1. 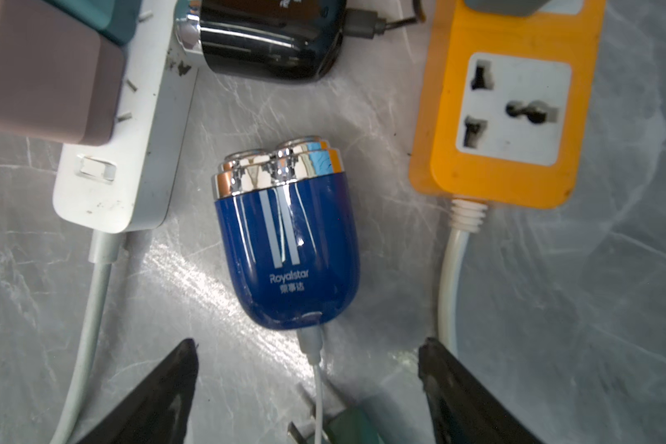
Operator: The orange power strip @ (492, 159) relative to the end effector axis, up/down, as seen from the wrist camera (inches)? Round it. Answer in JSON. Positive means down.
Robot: {"down_in": -2}
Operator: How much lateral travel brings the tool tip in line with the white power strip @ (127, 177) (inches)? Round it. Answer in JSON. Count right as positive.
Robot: {"right_in": -3}
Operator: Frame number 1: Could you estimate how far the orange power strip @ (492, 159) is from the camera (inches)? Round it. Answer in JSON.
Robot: {"estimate_in": 4}
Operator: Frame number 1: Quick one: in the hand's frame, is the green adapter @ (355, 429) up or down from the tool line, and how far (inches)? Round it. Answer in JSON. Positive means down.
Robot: {"down_in": 2}
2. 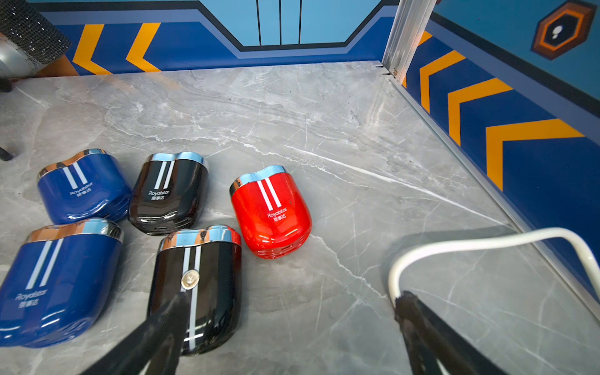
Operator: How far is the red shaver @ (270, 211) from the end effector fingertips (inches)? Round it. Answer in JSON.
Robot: {"estimate_in": 3}
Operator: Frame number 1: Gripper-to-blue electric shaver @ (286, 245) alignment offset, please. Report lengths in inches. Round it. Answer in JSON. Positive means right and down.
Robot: {"right_in": 0, "down_in": -1}
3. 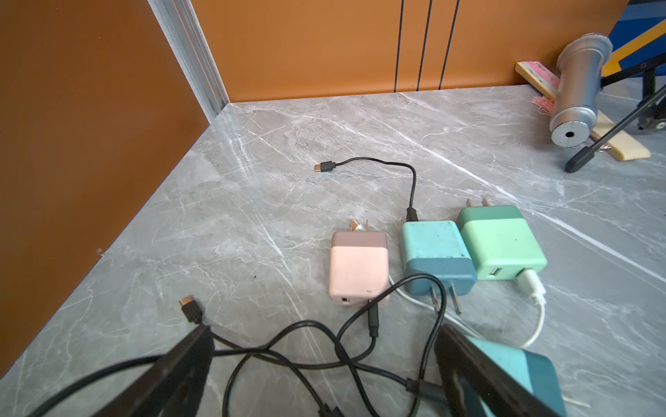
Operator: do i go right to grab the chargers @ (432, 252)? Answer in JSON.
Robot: {"estimate": true}
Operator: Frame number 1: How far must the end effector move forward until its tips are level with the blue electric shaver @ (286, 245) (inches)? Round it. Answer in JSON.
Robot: {"estimate_in": 1}
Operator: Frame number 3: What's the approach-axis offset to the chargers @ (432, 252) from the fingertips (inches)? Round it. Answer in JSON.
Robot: {"estimate_in": 3}
